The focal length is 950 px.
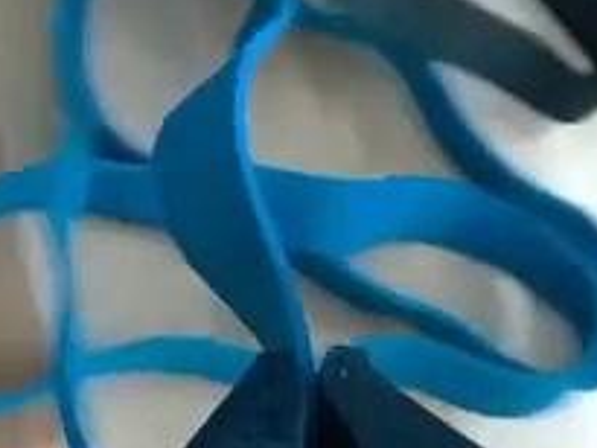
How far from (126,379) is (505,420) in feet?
0.301

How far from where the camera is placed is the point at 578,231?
22.5cm

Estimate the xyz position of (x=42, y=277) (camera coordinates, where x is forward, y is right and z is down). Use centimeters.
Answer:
(18.0, -5.0, 1.0)

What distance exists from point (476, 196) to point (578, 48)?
58mm

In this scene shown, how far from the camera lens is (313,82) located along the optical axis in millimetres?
212

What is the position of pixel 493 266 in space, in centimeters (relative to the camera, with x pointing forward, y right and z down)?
(22.7, 4.5, 1.0)

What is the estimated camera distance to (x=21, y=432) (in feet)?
0.569

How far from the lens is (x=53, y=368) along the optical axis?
17.7 cm

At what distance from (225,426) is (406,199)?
0.418 feet

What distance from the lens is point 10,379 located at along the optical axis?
174mm

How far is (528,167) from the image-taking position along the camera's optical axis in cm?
23.8

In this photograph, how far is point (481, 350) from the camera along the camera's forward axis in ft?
0.697

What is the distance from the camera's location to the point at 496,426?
222 mm

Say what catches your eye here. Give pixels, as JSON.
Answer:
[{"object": "blue rubber band", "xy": [240, 245]}]

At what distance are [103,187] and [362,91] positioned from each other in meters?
0.067
